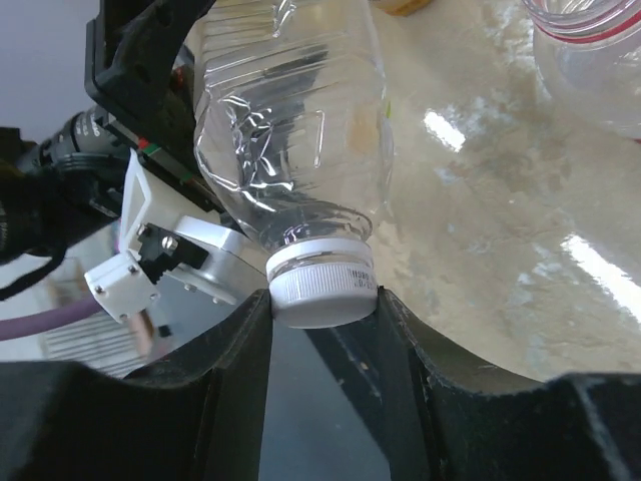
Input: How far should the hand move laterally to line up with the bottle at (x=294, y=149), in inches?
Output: Left by 0.4 inches
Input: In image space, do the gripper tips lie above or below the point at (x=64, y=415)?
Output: Above
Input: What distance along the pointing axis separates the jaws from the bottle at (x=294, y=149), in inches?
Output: About 1.2 inches
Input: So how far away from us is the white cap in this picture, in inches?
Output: About 5.2 inches
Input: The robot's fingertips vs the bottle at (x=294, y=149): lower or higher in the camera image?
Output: Lower
